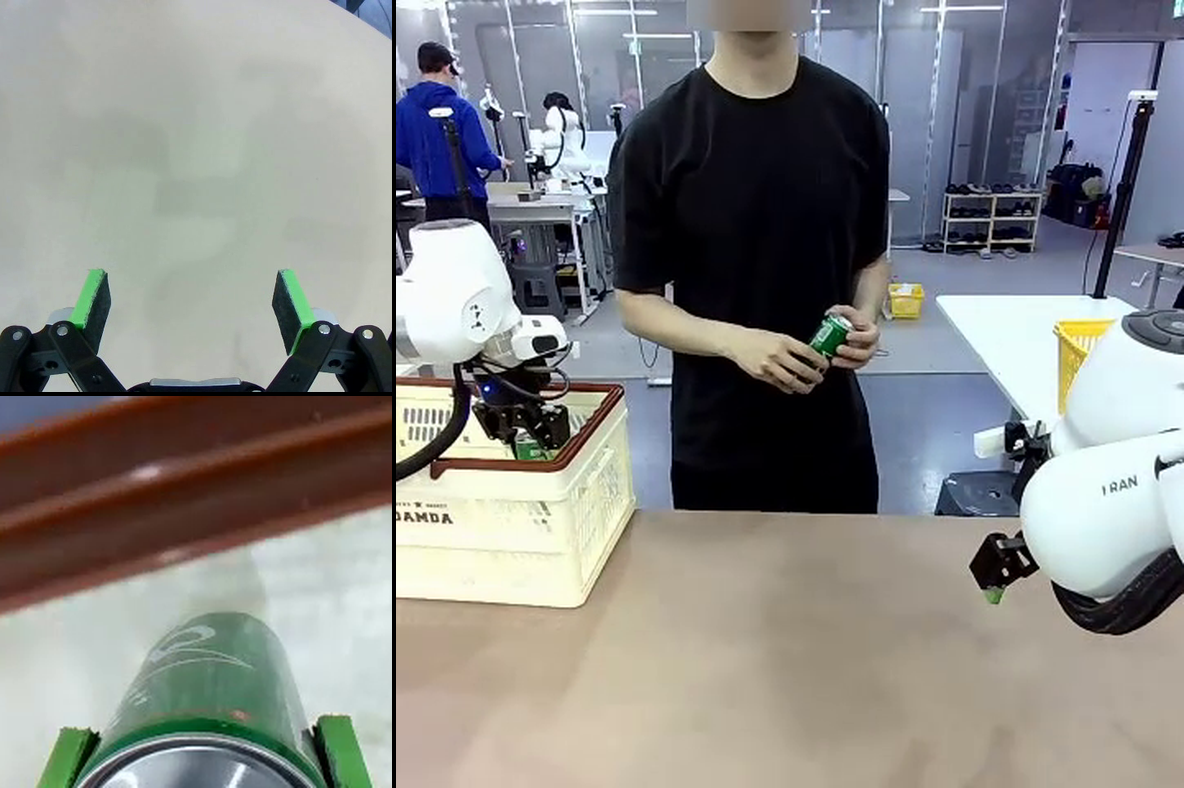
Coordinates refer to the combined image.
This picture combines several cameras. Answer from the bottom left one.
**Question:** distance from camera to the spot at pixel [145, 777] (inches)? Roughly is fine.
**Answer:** 4

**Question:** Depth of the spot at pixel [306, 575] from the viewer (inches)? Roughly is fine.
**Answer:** 10

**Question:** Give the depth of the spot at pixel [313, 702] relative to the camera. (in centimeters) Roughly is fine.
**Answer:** 26

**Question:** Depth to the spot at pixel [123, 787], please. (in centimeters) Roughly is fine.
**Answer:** 11

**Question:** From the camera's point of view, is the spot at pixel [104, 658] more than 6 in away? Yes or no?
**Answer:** Yes

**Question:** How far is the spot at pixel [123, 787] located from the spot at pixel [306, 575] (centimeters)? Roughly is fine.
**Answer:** 16

